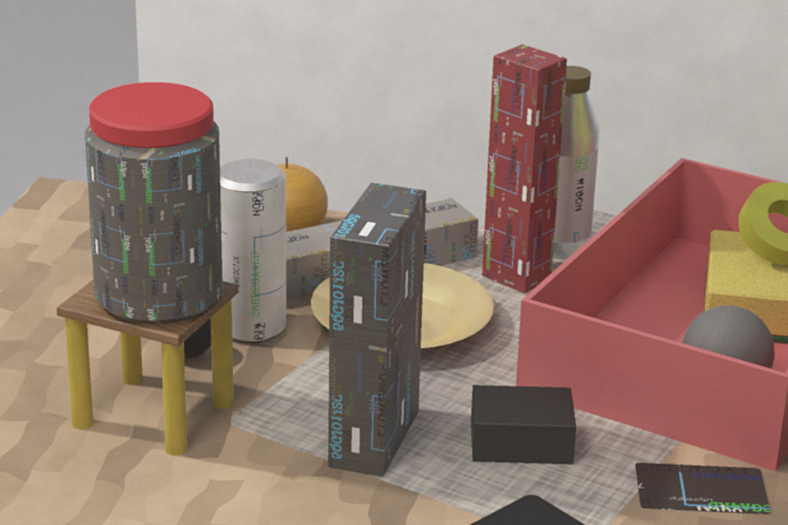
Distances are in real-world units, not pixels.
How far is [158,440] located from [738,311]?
423 mm

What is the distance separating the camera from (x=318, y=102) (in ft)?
6.25

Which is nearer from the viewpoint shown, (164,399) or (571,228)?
(164,399)

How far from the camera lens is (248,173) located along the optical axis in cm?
135.3

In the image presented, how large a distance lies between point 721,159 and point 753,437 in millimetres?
630

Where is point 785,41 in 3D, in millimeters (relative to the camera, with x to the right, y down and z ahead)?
(378, -214, 1771)

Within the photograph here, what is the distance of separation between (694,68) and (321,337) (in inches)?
22.99

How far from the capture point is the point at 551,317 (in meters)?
1.30

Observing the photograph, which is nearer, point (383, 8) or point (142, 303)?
point (142, 303)

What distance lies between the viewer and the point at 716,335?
130.3 centimetres

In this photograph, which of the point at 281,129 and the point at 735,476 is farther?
the point at 281,129

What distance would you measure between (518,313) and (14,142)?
2.29m

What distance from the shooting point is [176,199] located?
1182mm

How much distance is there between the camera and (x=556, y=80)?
4.637 ft

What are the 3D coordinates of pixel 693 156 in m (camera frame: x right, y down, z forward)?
(0.301, -0.107, 1.844)

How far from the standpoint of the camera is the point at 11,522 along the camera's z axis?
1184 millimetres

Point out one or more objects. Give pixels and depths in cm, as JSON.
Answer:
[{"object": "card", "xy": [701, 488], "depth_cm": 123.6}]

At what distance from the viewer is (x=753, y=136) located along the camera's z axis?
71.71 inches
